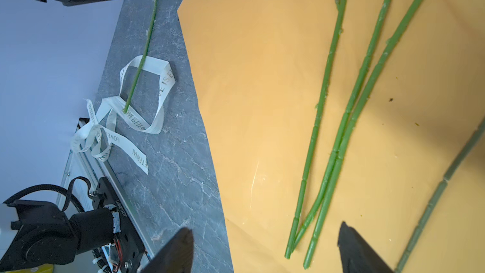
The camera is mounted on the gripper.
To move the stem at (471, 145) farther from the middle of the picture, which way would it have to go, left or right?

Right

With x growing to the right, is centre_x minus the stem at (471, 145)'s x greater than zero?

No

